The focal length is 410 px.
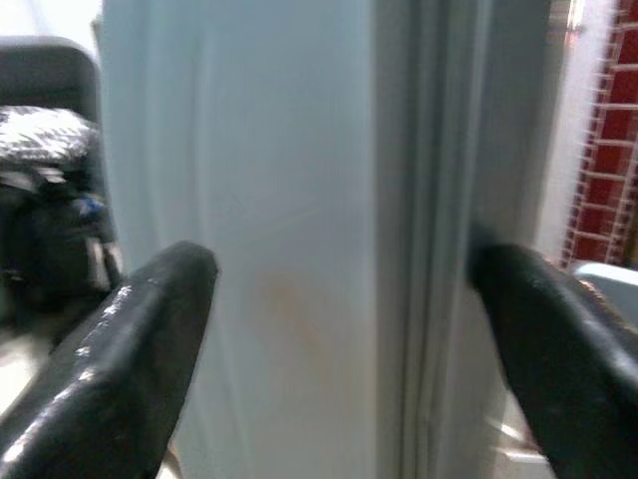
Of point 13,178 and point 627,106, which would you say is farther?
point 13,178

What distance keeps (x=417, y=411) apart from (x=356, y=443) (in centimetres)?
2.6

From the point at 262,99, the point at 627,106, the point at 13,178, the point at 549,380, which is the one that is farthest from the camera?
the point at 13,178

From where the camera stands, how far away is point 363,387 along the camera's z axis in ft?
0.390

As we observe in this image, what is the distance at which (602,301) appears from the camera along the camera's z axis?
6.9 cm

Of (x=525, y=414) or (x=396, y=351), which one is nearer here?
(x=525, y=414)

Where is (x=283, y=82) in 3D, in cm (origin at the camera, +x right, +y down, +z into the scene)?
(-0.8, -3.7, 9.6)

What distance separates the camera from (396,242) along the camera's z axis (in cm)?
9.8

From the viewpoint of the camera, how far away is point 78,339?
0.061 meters

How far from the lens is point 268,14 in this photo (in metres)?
0.093

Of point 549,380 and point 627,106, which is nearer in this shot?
point 549,380

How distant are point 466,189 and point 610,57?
62.9 cm

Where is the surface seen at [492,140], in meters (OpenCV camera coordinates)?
(0.038, -0.021, 0.088)

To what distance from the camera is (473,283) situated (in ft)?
0.329

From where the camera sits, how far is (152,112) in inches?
4.93

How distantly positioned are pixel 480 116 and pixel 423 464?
0.349 ft

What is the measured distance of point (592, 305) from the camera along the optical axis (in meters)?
0.068

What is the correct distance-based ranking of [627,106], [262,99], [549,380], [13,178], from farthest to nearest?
[13,178] > [627,106] > [262,99] > [549,380]

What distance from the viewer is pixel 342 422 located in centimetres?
13.0

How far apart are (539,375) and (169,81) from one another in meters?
0.119

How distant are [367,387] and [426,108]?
79mm

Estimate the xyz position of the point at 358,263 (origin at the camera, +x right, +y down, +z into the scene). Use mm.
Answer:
(10, 7, 103)

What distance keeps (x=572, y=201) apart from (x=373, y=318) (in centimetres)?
68.4
